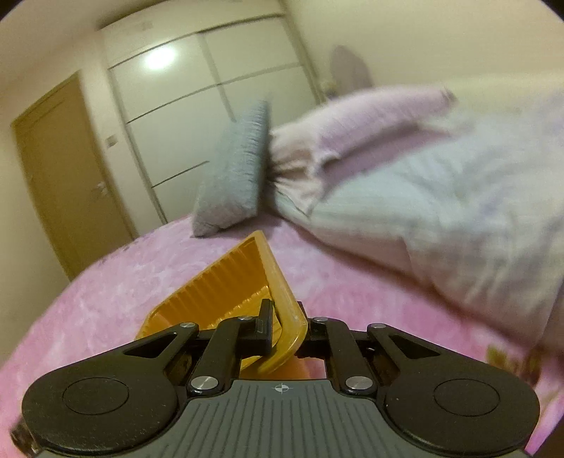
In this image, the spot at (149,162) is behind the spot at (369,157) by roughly 150.0 cm.
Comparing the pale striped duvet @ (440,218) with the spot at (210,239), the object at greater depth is the spot at (210,239).
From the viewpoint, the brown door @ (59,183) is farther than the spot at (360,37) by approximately 29.8 cm.
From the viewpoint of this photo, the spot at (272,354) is 9.6 cm away.
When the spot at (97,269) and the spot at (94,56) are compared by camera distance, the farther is the spot at (94,56).
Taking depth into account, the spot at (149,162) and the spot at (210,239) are 162.2 cm apart.
